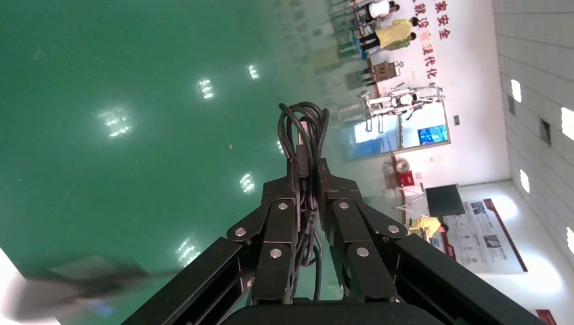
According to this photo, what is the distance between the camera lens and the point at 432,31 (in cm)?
740.3

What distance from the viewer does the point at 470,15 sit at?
7096 mm

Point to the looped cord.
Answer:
(303, 122)

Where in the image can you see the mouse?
[61,291]
